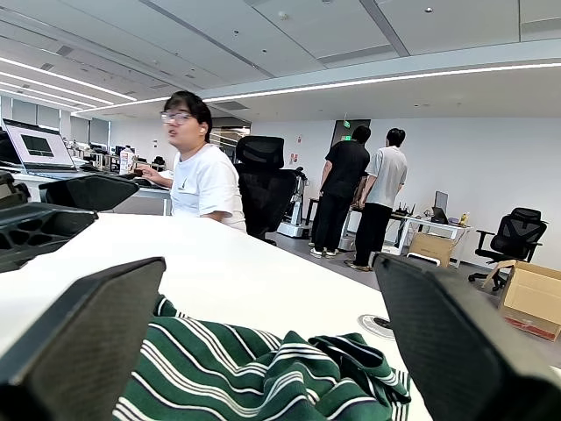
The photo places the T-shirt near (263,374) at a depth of 8 inches.
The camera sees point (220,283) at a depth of 16 inches.
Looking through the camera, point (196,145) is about 43 inches away.
